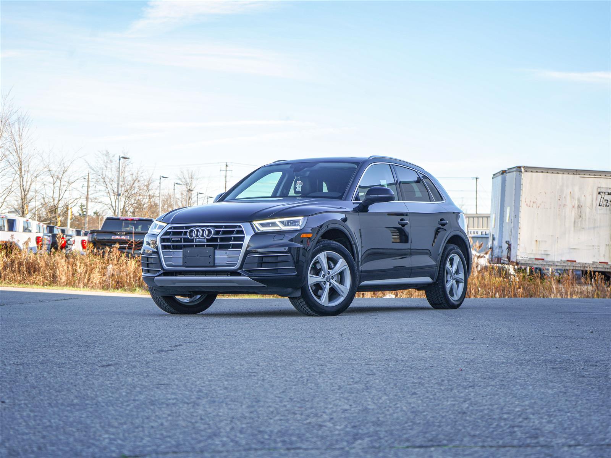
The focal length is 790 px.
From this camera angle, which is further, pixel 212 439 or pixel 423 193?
pixel 423 193

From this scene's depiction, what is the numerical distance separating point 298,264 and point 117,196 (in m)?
55.2

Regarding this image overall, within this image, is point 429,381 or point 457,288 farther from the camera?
point 457,288

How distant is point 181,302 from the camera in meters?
9.15

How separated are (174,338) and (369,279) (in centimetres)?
324

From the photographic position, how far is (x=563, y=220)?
21797 millimetres

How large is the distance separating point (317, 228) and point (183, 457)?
17.5ft

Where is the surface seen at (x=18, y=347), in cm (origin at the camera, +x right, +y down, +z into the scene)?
(-206, 85, 570)

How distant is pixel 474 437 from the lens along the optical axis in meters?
3.19

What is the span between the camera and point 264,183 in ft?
31.6

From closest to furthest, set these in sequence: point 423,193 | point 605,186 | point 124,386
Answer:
point 124,386 < point 423,193 < point 605,186

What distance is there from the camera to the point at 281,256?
25.9ft

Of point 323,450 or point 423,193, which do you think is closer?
point 323,450

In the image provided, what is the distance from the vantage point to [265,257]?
791cm

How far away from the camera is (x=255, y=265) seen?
26.0 ft

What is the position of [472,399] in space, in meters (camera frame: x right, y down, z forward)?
(0.83, 0.85, 3.94)

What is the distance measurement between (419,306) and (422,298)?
299 cm

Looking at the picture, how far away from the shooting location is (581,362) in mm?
5277

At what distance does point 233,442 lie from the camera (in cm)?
309

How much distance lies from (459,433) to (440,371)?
4.94 feet

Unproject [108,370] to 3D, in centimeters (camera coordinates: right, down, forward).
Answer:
(-117, 84, 471)

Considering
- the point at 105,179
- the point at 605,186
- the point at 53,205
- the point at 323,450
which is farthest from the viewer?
the point at 105,179

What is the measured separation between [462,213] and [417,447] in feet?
27.1
